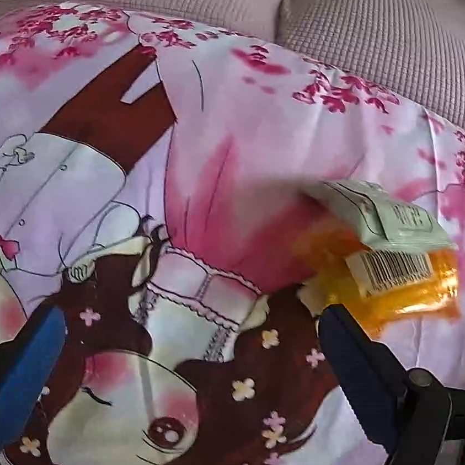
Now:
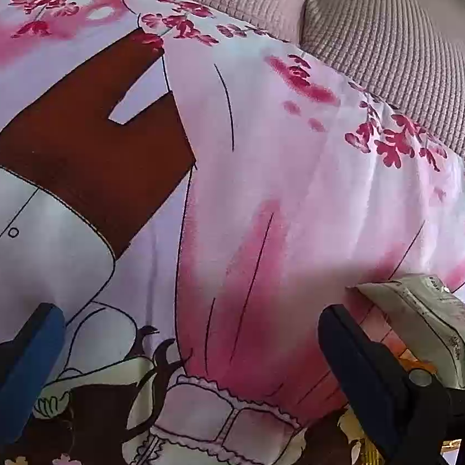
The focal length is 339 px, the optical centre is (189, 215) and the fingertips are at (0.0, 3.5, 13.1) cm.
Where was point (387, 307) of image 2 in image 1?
[318, 195]
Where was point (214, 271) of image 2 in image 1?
[188, 181]
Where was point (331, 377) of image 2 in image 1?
[285, 256]
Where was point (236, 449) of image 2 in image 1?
[211, 306]
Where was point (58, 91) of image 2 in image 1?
[87, 89]
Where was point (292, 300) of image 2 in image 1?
[248, 199]
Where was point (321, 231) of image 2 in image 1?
[271, 155]
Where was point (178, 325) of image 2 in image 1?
[166, 214]
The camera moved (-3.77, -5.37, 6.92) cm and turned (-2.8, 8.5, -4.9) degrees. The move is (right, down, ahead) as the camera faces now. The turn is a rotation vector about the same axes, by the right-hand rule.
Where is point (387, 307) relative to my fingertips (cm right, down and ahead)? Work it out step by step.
Match in image 1: (318, 195)
Lens distortion: too large to triangulate
Depth ~ 12.5 cm
Right of the camera ~ 8.6 cm
Down from the camera ~ 4.0 cm
Offset = (right, down, depth) - fingertips = (8.6, 4.0, 12.5) - (0.0, 3.5, 13.1) = (8.6, 0.5, -0.6) cm
Between the fingers? no
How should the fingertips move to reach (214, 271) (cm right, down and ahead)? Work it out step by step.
Match in image 1: (188, 181)
Lens distortion: small
Without the rotation = (188, 181) rotated by (2.8, -8.5, 4.9) degrees = (141, 162)
Disparity in y = 162 - 271 = -109 px
Pixels from centre = 162 - 215 = -53 px
Depth = (focal length * move down - pixels from centre * move ahead) / disparity = (339 * (-5.37) - (-53) * 6.92) / (-109) = (-1820.43 - (-366.76)) / (-109) = -1453.67 / (-109) = 13.3 cm
Right of the camera = (x - centre x) * depth / focal length = (214 - 189) * 13.3 / 339 = 1.0 cm
Down from the camera = (y - centre y) * depth / focal length = (271 - 215) * 13.3 / 339 = 2.2 cm
Offset = (right, down, depth) - fingertips = (1.0, 2.2, 13.3) - (0.0, 3.5, 13.1) = (1.0, -1.3, 0.2) cm
Between the fingers? maybe
